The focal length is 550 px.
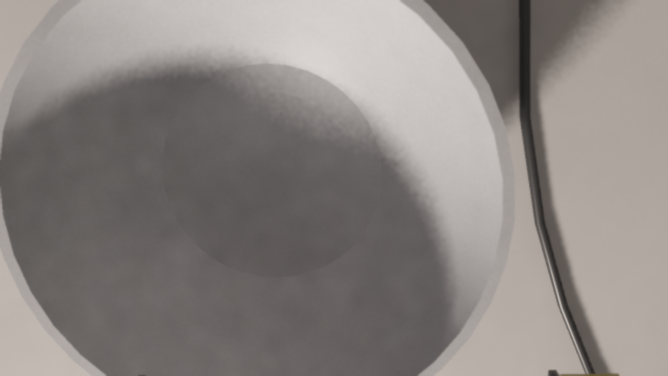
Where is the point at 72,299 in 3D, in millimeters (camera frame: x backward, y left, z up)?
(-156, 73, -31)

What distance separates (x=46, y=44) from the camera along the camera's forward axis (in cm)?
12.9

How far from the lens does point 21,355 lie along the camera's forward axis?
203 millimetres

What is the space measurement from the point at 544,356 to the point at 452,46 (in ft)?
0.409

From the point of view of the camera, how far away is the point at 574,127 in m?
0.172

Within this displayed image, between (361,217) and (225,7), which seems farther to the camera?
(361,217)

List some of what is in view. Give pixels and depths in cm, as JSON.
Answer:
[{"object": "bowl", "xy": [253, 187], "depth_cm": 17.7}]

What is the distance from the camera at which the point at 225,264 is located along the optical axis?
0.184 m

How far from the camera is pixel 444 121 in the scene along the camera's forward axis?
0.484 ft

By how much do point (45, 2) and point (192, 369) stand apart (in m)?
0.119

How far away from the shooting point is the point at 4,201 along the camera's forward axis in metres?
0.140

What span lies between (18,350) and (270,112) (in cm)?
13.1

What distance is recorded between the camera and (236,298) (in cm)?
18.1

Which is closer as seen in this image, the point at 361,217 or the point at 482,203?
the point at 482,203

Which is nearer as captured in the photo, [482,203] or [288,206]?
[482,203]

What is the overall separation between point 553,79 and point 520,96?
0.011 meters

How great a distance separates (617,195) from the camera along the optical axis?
177 millimetres

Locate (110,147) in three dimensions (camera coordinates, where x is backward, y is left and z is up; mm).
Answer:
(-163, 66, 12)
